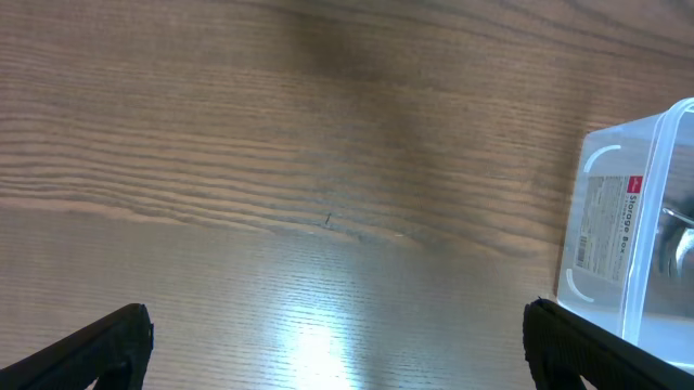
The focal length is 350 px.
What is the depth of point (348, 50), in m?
0.310
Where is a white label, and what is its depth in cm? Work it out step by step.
Location: (613, 195)
Edge pixels: (599, 276), (617, 176)
Apparent size = √((617 - 599)² + (276 - 176)²) = 102 px
True size ≈ 7.4 cm
Depth = focal length × true size / apparent size = 350 × 7.4 / 102 = 25.4 cm
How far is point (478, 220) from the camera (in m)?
0.322
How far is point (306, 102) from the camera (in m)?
0.312
